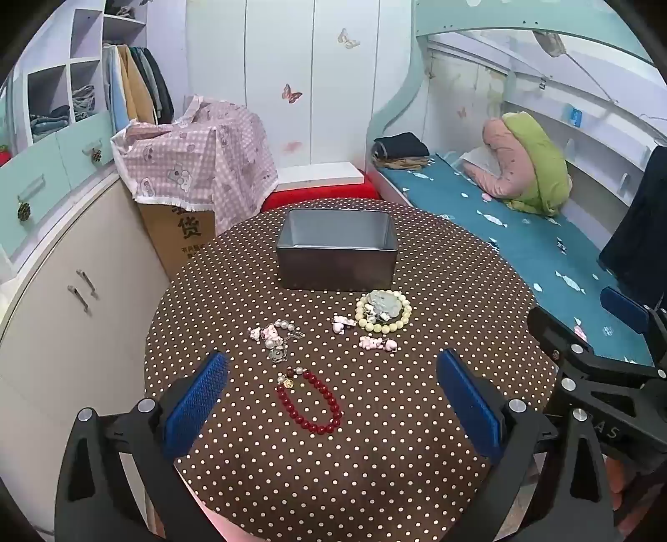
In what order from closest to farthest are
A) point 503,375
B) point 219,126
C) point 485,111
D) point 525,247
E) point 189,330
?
point 503,375 < point 189,330 < point 219,126 < point 525,247 < point 485,111

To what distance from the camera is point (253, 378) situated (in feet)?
0.814

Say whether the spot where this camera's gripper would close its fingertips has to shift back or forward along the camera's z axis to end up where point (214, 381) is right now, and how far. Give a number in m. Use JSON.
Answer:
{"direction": "back", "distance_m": 0.040}

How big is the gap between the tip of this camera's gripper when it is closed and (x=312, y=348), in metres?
0.156

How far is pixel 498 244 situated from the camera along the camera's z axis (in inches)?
36.97

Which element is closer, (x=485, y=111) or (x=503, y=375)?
(x=503, y=375)

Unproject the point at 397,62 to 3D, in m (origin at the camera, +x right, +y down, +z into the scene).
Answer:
(0.412, -1.425, 1.212)

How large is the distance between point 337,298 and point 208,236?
0.920 meters

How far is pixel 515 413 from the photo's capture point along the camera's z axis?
0.188ft

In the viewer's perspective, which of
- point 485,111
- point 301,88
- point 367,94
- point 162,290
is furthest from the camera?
point 485,111

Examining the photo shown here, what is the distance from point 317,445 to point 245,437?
70 mm

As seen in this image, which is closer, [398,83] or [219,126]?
[219,126]

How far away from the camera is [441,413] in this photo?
0.219 m

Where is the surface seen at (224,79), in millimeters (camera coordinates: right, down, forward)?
(-666, -1205, 1093)

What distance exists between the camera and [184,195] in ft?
2.700

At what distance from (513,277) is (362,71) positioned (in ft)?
5.219

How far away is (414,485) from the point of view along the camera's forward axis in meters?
0.168

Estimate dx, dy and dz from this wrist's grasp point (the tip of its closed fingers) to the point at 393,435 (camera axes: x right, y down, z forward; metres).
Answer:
(0.055, 0.113, 0.076)

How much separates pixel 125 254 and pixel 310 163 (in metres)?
1.300

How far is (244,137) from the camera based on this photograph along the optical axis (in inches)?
41.96

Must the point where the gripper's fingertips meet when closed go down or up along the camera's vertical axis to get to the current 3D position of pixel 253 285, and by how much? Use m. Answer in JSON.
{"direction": "up", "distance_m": 0.026}

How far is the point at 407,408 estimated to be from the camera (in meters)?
0.226

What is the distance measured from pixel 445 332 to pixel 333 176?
1.374 meters

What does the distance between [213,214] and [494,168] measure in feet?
5.152

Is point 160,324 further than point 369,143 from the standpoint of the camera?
No

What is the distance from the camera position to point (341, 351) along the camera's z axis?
0.276 metres

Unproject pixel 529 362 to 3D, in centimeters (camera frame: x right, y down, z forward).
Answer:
(25.2, 10.7, 25.0)
